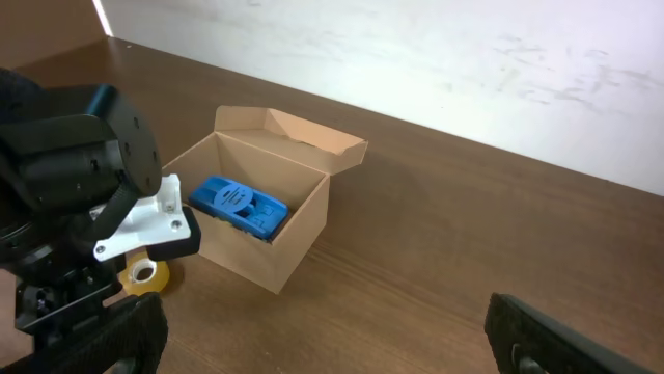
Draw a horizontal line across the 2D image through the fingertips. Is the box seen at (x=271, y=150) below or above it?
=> above
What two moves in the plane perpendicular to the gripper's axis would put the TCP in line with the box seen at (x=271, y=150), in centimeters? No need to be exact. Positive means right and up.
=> [-9, -8]
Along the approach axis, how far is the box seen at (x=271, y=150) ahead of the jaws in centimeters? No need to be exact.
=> 39
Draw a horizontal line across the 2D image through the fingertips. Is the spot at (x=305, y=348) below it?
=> yes
